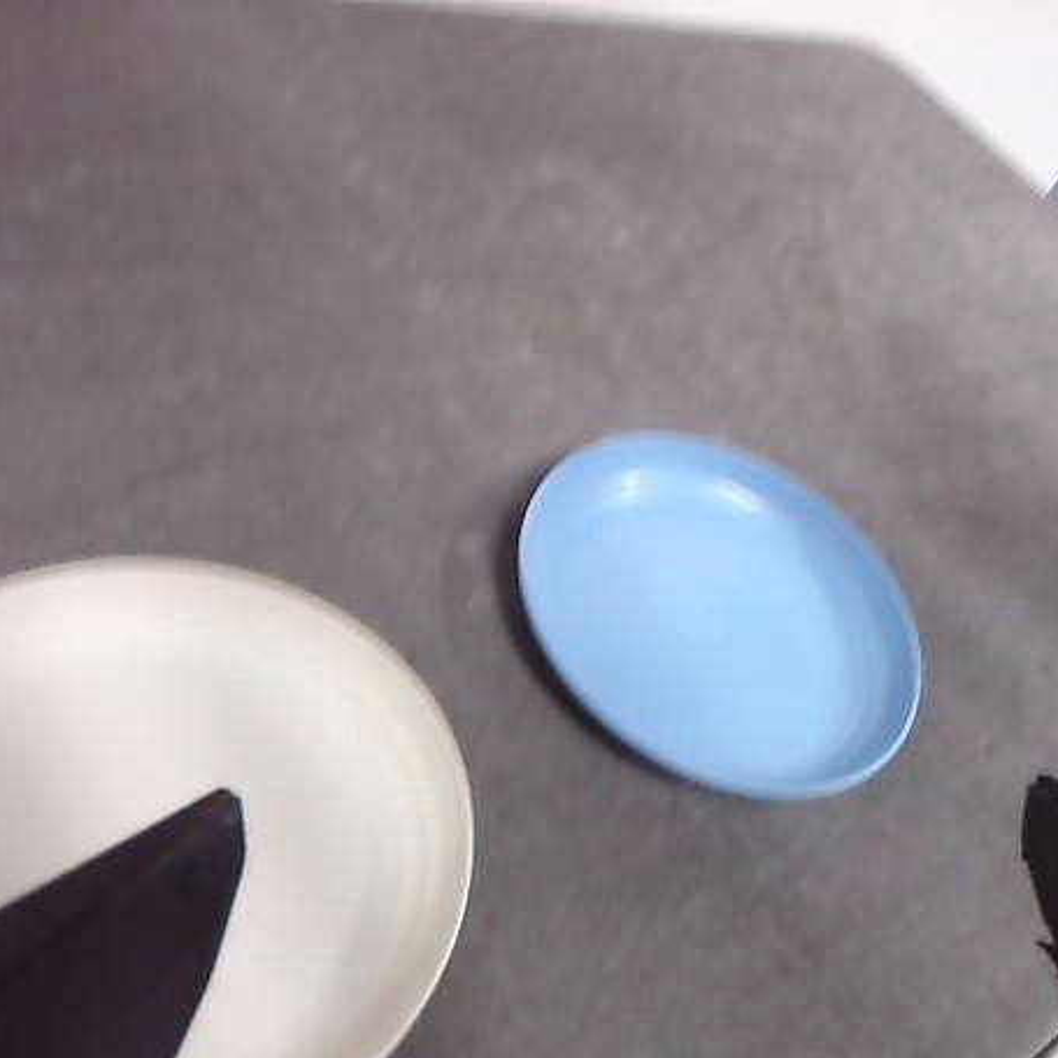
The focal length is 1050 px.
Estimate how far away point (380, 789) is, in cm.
38.3
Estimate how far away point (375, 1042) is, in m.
0.31
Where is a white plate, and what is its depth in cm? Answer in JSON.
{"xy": [136, 791], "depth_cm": 35.4}
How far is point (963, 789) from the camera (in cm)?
50.2
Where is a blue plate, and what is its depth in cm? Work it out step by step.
Location: (719, 610)
Opposite edges: (522, 519), (915, 716)
Span in pixels = sqrt((915 - 522)^2 + (716 - 519)^2) = 440 px
True span: about 20.0 cm
Depth = focal length * true span / span in pixels = 1050 * 20.0 / 440 = 47.7 cm
